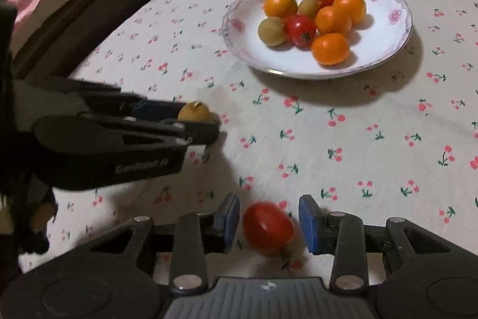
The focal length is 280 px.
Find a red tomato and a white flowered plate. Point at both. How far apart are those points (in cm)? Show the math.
Red tomato: at (268, 229), depth: about 13.5 cm
White flowered plate: at (385, 28), depth: about 24.5 cm
Difference in the image plane: about 19.6 cm
Depth difference = 24.5 - 13.5 = 11.0 cm
Distance = sqrt(difference in the image plane^2 + depth difference^2) = sqrt(19.6^2 + 11.0^2) = 22.5 cm
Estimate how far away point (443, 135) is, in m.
0.188
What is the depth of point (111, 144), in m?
0.116
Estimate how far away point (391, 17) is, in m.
0.243
